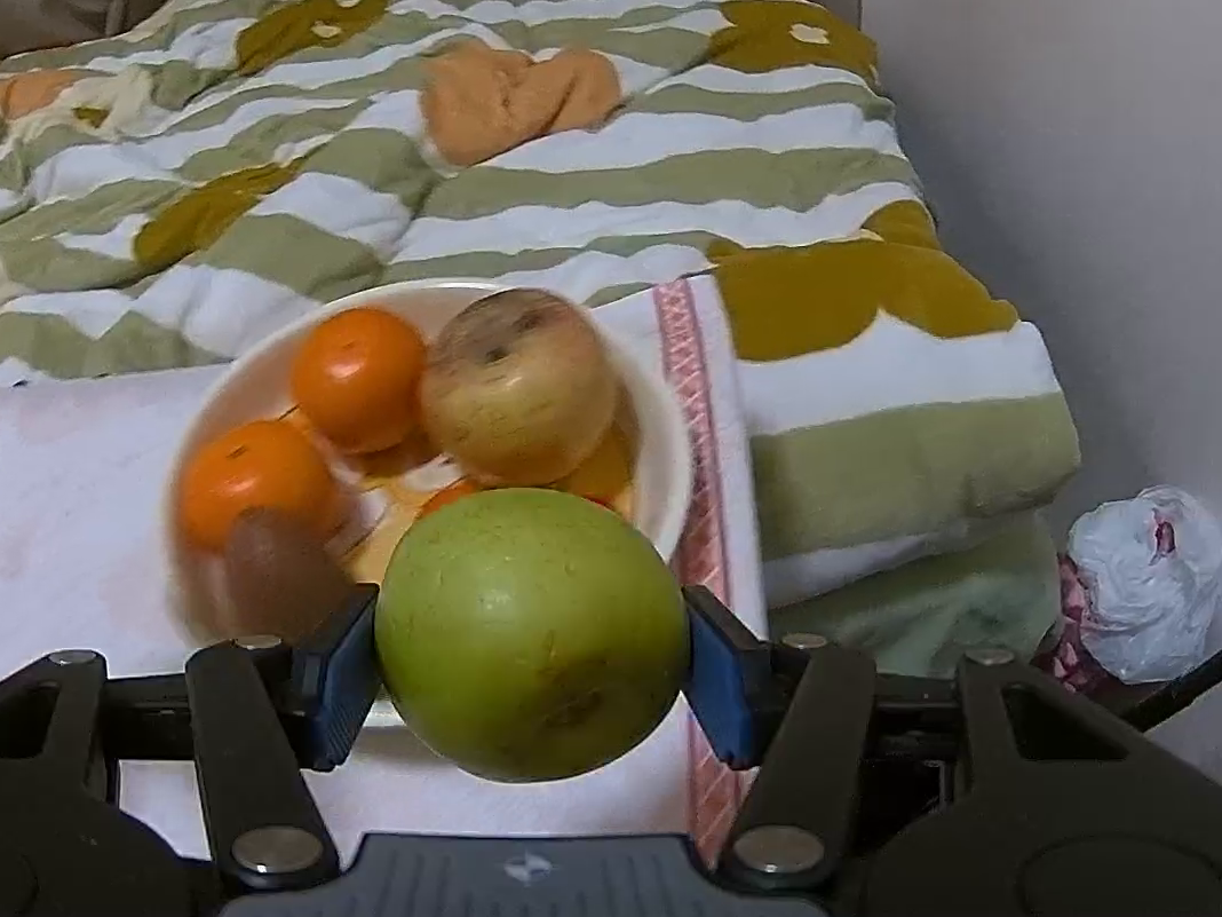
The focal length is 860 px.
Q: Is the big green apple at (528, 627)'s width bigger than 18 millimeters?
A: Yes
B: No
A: A
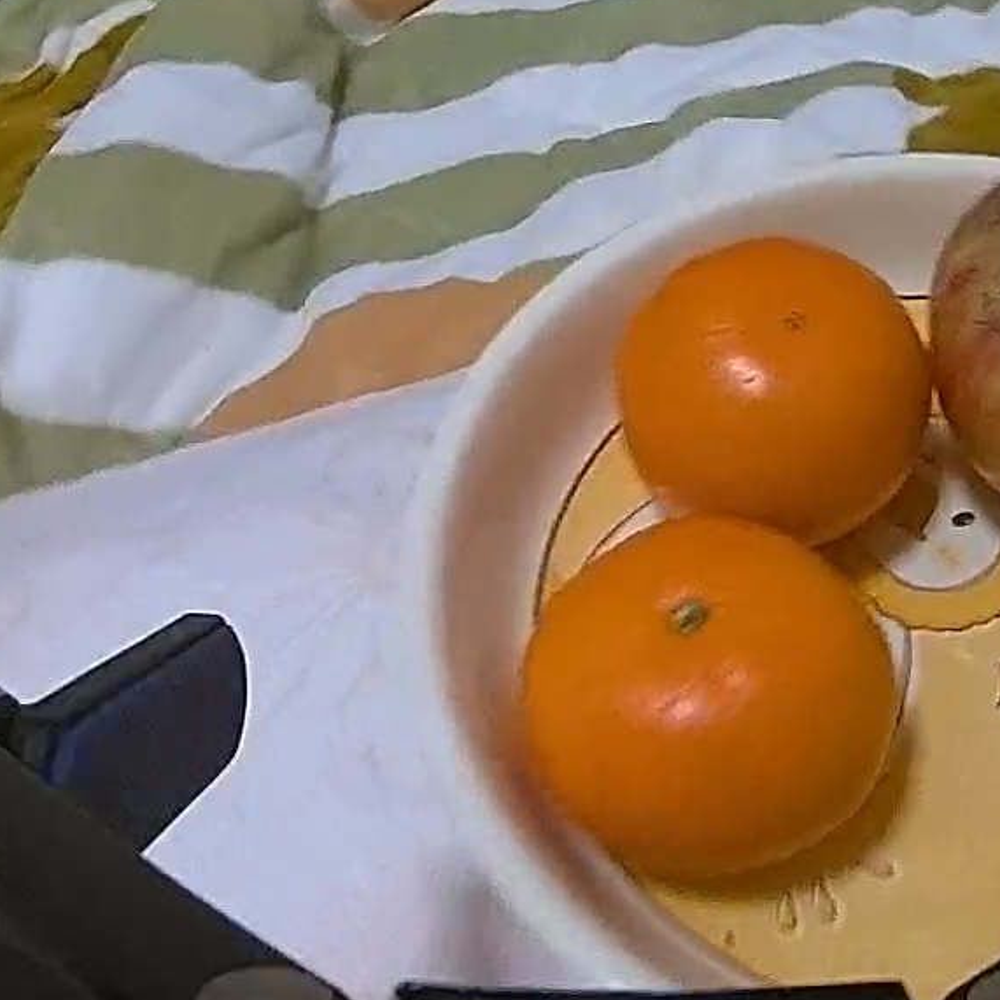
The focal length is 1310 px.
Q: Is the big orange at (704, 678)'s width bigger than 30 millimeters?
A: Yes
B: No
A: A
